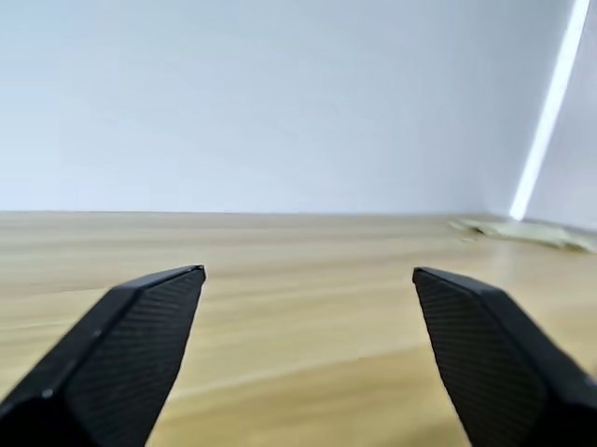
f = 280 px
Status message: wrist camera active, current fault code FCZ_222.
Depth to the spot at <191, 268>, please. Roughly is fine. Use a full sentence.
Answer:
Seen from the camera, the spot at <191, 268> lies at a depth of 9 centimetres.
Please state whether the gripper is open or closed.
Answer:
The gripper is open.
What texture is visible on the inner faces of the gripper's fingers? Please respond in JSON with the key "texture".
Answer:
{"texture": "ridged"}
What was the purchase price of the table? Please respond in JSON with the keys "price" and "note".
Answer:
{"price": null, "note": "The price cannot be determined from the photo."}
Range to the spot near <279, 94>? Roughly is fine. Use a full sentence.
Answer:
The spot near <279, 94> appears at a camera distance of 62 centimetres.
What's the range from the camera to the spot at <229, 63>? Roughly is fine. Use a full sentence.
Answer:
Looking through the camera, the spot at <229, 63> is about 57 centimetres away.
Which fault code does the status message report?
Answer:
FCZ_222
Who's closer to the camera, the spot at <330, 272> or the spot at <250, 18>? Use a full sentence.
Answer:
Checking the spot at <330, 272> against the spot at <250, 18>, the one with less depth is the spot at <330, 272>.
